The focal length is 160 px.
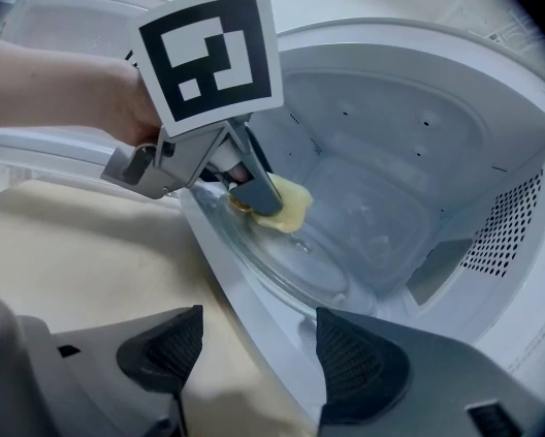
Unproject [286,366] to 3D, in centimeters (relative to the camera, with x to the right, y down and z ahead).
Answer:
(1.1, 9.2, 7.4)

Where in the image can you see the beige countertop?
(77,257)

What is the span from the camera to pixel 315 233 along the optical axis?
0.32 m

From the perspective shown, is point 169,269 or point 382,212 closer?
point 169,269

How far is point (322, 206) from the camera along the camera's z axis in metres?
0.35

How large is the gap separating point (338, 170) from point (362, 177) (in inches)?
2.20

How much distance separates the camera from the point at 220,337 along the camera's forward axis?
10.0cm

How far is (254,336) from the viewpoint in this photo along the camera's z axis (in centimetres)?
9.3

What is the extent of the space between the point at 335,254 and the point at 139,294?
0.30m

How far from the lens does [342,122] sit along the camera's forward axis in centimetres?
22.8

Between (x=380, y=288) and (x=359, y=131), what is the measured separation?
26.5 cm

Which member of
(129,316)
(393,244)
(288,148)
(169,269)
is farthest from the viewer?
(288,148)

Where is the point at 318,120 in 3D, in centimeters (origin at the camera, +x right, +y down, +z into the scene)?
(8.4, -17.3, 25.2)

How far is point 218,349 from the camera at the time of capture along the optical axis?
0.297ft

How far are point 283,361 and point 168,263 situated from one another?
5.28 inches

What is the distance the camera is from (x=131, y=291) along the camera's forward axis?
8.8 cm

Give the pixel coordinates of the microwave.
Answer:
[417, 121]

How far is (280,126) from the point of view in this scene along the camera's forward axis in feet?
0.86

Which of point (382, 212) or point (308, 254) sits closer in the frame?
point (308, 254)
